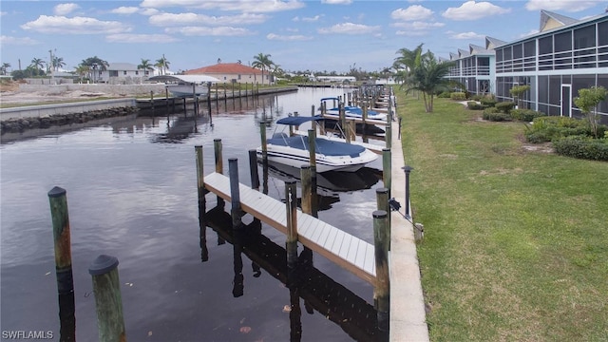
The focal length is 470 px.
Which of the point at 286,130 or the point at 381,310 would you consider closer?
the point at 381,310

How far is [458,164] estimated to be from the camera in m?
18.6

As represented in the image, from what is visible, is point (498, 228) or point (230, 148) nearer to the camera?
point (498, 228)

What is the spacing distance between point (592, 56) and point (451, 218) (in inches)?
637

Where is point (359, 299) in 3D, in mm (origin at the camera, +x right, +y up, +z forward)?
(1225, -2836, 10297)

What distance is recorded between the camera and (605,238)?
10.2 metres

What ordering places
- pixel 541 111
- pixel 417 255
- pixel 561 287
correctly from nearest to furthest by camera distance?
pixel 561 287 < pixel 417 255 < pixel 541 111

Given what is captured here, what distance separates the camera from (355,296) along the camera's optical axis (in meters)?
10.4

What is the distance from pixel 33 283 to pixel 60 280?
1.48 m

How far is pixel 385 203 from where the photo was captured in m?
10.3

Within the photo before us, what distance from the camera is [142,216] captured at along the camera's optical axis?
16609 millimetres

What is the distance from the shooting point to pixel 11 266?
12.5 m

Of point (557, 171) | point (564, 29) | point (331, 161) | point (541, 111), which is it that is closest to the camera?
point (557, 171)

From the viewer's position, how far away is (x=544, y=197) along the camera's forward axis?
13.3 meters

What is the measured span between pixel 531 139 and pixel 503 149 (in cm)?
217

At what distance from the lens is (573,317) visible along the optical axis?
24.5 feet

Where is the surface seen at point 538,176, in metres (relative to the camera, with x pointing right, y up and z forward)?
(7.79, -0.17, 15.55)

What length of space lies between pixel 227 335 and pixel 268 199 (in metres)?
6.34

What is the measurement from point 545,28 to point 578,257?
28889mm

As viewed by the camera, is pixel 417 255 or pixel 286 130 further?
pixel 286 130

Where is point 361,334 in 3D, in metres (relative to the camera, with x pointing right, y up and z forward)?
(1.10, -3.14, 8.95)

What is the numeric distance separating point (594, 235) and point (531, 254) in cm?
188

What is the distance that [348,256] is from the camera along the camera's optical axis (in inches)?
392
